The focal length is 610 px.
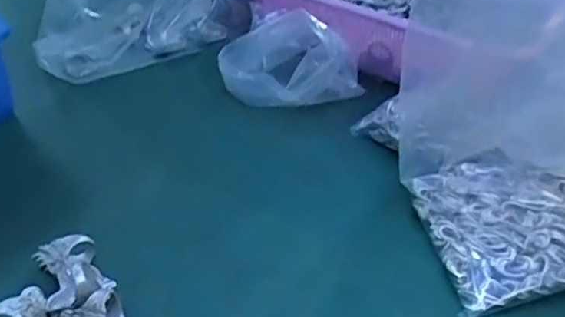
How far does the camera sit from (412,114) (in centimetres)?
49.2

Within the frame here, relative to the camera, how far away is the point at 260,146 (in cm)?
51.4

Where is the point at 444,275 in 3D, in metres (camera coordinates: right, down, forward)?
(0.108, 0.078, 0.404)

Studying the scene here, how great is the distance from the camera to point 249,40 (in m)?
0.58

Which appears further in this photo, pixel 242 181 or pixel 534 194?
pixel 242 181

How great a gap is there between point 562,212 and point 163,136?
1.048 ft

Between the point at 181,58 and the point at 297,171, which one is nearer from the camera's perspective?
the point at 297,171

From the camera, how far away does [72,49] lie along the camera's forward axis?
0.59 meters

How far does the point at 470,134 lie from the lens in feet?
1.51

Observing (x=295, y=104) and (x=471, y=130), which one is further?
(x=295, y=104)

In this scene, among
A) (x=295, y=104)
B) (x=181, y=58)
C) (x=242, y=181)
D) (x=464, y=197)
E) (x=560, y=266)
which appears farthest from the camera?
(x=181, y=58)

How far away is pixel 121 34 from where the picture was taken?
618 millimetres

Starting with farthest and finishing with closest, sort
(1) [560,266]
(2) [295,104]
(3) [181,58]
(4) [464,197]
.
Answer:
(3) [181,58] > (2) [295,104] > (4) [464,197] > (1) [560,266]

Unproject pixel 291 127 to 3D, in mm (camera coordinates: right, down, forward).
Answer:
(8, -28, 533)

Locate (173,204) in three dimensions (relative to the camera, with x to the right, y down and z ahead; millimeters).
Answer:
(-87, 37, 482)

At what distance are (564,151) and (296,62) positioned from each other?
244 mm

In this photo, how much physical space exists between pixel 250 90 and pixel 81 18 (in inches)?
7.58

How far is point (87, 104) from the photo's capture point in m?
0.56

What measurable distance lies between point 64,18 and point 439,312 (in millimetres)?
462

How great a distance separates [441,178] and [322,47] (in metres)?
0.15

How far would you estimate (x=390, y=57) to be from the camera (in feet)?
1.85

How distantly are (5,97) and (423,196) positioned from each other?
361 mm

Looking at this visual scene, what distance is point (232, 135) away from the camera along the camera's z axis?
52.4cm
